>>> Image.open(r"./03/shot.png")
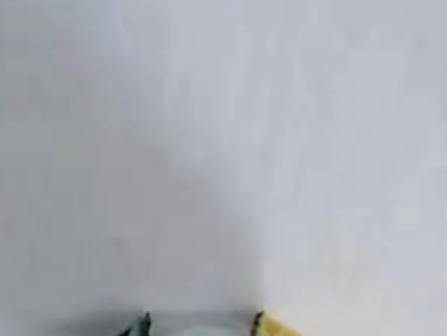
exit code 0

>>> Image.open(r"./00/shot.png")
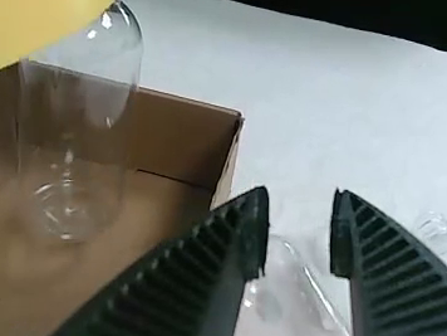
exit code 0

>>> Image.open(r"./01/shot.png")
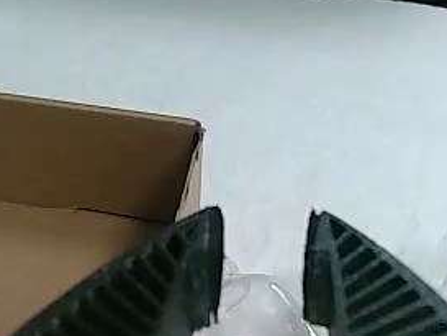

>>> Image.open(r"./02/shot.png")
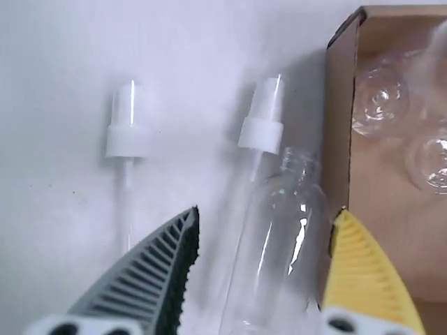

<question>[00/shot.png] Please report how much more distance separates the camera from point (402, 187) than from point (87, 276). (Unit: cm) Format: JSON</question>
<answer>{"value_cm": 6.6}</answer>
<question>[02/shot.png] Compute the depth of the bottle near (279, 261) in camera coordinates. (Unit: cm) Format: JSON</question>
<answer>{"value_cm": 19.3}</answer>
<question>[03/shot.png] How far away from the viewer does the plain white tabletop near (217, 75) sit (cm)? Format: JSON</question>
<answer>{"value_cm": 10.9}</answer>
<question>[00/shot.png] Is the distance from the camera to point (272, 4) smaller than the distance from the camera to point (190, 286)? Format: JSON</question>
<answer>{"value": false}</answer>
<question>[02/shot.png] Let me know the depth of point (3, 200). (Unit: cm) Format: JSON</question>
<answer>{"value_cm": 19.4}</answer>
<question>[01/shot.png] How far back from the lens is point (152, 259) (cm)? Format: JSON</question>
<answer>{"value_cm": 12.4}</answer>
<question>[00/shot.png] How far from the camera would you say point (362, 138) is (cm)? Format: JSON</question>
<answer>{"value_cm": 35.3}</answer>
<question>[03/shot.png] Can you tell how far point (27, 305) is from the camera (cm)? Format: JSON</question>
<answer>{"value_cm": 11.7}</answer>
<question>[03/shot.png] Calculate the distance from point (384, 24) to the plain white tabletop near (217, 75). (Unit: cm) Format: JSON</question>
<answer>{"value_cm": 2.7}</answer>
